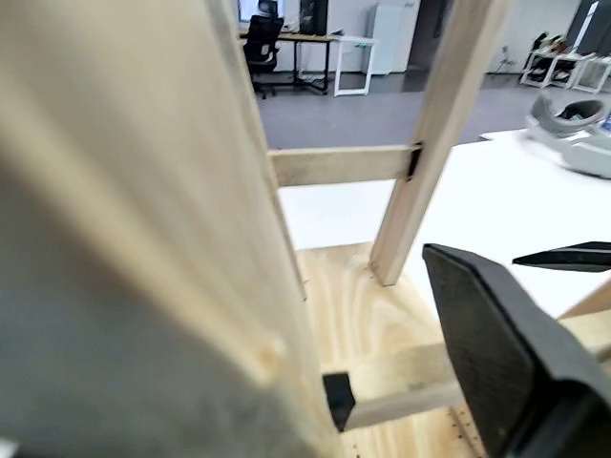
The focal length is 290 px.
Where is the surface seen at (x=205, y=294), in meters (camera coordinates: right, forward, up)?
(-0.026, 0.067, -0.012)

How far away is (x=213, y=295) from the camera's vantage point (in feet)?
0.225

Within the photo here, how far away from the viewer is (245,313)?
0.075 meters

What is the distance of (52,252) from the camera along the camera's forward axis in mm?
46

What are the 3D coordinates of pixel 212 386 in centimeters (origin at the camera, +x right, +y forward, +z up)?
(-2.2, 6.2, -3.0)

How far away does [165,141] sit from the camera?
0.210ft

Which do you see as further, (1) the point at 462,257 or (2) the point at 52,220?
(1) the point at 462,257

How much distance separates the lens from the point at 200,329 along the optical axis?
6.0 centimetres

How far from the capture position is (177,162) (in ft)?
0.218

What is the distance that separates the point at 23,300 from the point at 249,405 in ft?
0.156

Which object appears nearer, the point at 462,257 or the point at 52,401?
the point at 52,401

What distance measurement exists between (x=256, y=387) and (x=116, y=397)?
2.7 cm

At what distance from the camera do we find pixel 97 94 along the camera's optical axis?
5.1 centimetres

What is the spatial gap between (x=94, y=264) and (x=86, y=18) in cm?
4.3

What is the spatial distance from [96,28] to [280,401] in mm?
86

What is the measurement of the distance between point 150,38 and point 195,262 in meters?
0.051

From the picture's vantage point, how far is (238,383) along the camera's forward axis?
0.065m

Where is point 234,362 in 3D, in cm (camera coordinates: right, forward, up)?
(-1.8, 6.4, -2.6)

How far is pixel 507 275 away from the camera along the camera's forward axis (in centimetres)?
6.8

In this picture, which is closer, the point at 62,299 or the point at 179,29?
the point at 62,299
